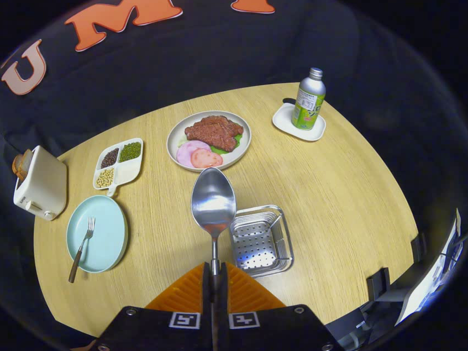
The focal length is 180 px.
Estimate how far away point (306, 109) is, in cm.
34.2
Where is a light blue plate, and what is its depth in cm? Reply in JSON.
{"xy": [104, 248], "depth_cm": 33.8}
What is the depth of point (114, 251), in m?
0.33
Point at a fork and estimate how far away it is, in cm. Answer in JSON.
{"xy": [91, 220], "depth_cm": 37.5}
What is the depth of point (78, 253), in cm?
30.8
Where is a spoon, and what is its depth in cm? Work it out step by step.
Location: (212, 194)
Opposite edges: (199, 225), (234, 214)
Size in pixels = sqrt((234 - 199)^2 + (225 - 214)^2) = 37 px
Physical size ≈ 3.3 cm
Distance from the camera = focal length * physical size / size in pixels = 180 * 3.3 / 37 = 16.1 cm
